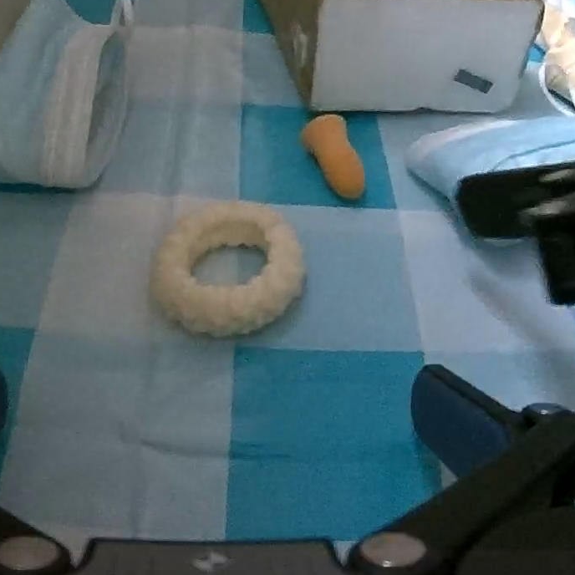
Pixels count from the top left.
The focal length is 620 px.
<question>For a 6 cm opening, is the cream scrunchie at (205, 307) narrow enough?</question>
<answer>Yep</answer>
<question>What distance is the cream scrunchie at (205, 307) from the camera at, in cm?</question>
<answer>Somewhere near 16.4 cm.</answer>
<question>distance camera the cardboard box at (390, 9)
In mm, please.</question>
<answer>202 mm from the camera.</answer>
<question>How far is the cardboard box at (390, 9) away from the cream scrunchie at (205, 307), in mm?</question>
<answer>About 122 mm apart.</answer>
